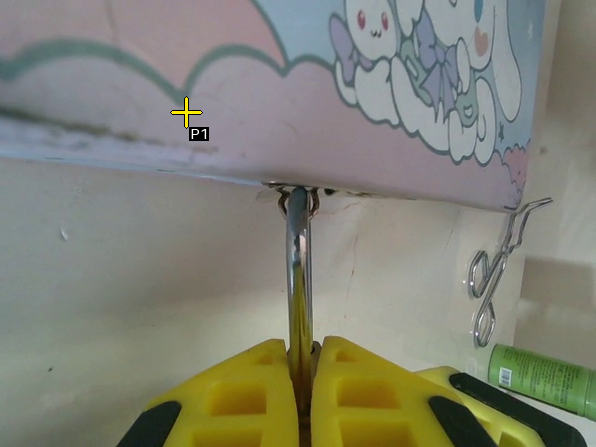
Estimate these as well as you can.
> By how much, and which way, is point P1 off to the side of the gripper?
1.8 cm left
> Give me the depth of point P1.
approx. 5.4 cm
